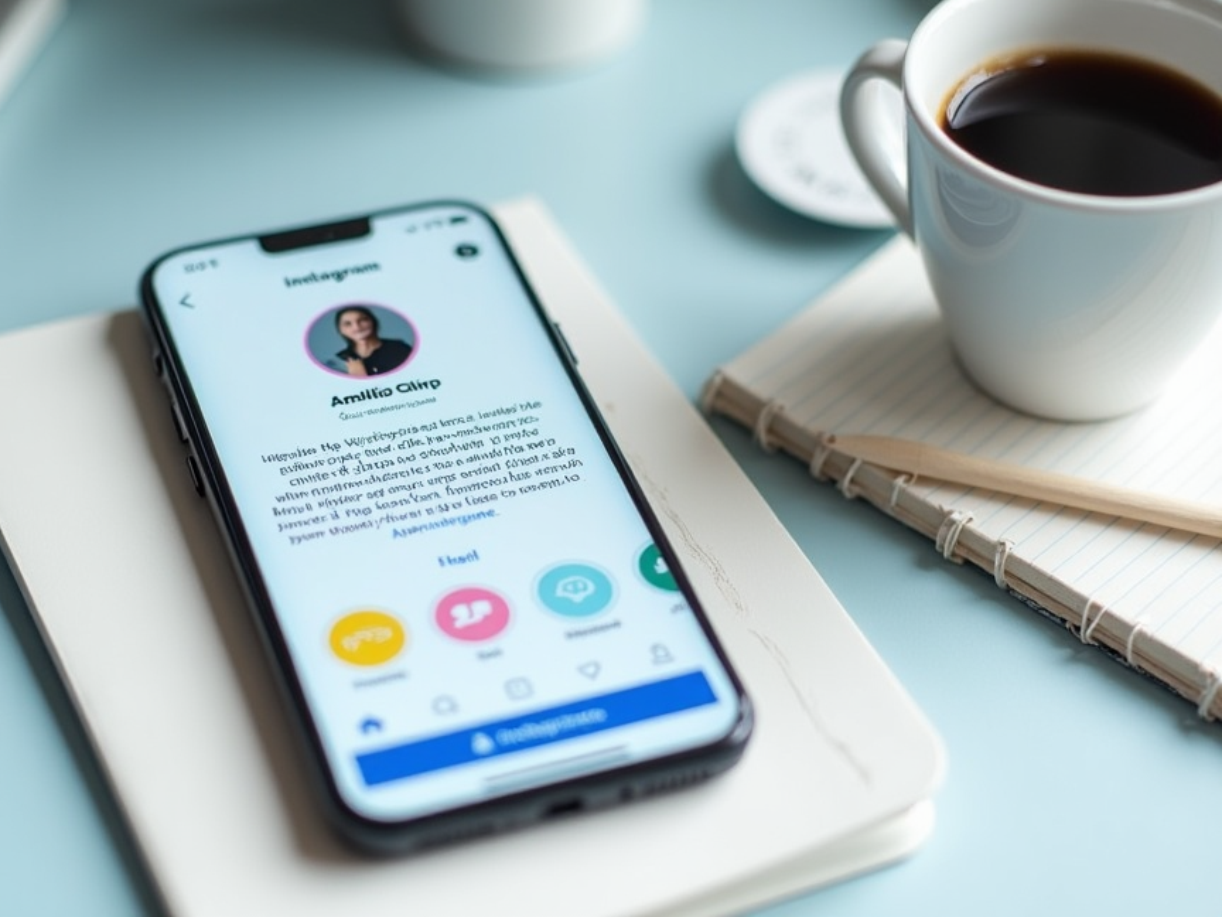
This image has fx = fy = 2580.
Guess how far the spot at pixel (108,749) is from the lens.
=> Somewhere near 499 millimeters.
Where along the depth axis is the smartphone @ (436,529), counting from the camera?
=> 518 millimeters, roughly.
What's the camera depth reading for the mug handle @ (877,126)?
=> Around 566 millimeters.
Estimate how far from the lens the spot at pixel (524,556) is.
=> 513 millimeters from the camera.
How far does the spot at pixel (515,375) sit from the smartphone @ (436,529)?
=> roughly 47 millimeters
Find the distance between the spot at pixel (473,585) and the camera.
=> 508 millimeters or so.
Please tell me the depth of the spot at pixel (515,375) as seen from the camera.
=> Estimated at 549 millimeters.
What is the true 3D distance from the spot at pixel (473,585) to the mug handle @ (877,126)?
=> It comes to 143 millimeters.
